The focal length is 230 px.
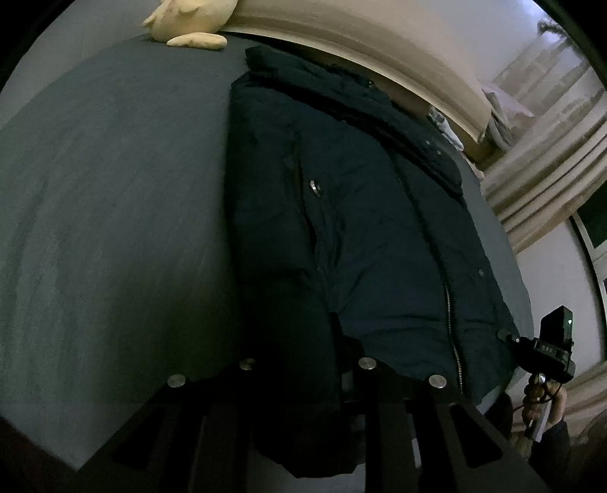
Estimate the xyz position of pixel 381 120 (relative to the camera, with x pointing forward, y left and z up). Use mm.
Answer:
(277, -116, 201)

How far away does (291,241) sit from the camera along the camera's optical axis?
13.1 centimetres

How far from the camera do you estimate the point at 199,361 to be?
0.110 m

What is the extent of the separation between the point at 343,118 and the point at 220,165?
205 millimetres

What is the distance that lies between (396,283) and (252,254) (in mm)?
119

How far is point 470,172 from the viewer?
2.561 feet

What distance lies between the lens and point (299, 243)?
13.3 centimetres

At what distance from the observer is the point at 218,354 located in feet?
0.384

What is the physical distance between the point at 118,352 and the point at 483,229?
2.308 ft

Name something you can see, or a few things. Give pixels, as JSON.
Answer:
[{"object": "headboard", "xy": [379, 49]}, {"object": "bed", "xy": [95, 212]}]

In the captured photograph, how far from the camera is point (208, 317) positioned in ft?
0.407

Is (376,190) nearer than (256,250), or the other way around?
(256,250)

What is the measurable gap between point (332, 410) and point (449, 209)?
0.324 metres

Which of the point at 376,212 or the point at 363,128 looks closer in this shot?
the point at 376,212

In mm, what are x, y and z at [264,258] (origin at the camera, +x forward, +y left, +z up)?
(126, 20, 0)

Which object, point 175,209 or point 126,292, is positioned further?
point 175,209

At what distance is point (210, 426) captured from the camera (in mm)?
48

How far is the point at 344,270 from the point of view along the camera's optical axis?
166mm
